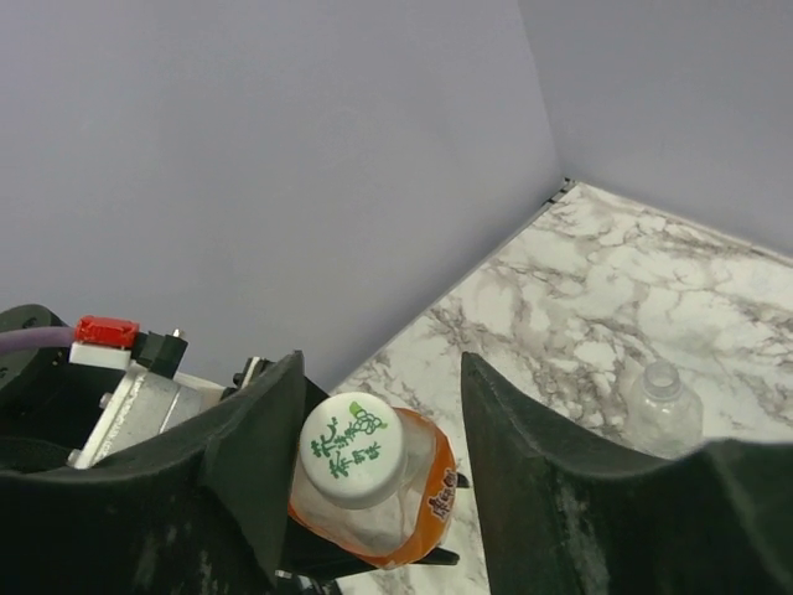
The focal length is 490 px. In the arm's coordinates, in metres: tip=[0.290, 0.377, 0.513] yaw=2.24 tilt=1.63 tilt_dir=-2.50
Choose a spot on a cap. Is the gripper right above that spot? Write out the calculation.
Cap: pixel (353, 458)
Where the gripper would land: (434, 432)
Error right in the image ≈ -0.008 m
Error up in the image ≈ -0.028 m
Image right, in the arm's axes = (cos(yaw), sin(yaw)) = (cos(2.24), sin(2.24)) = (-0.620, 0.784)
Image up, in the arm's axes = (-sin(yaw), cos(yaw)) = (-0.784, -0.620)
Move = error right × image right + error up × image up = -0.008 × (-0.620, 0.784) + (-0.028) × (-0.784, -0.620) = (0.027, 0.011) m
Target = tip + move = (0.290, 0.377) + (0.027, 0.011) = (0.317, 0.388) m
Distance to move = √(0.027² + 0.011²) = 0.029 m
Lined up (within 0.02 m)? 0.029 ≥ 0.02, so no
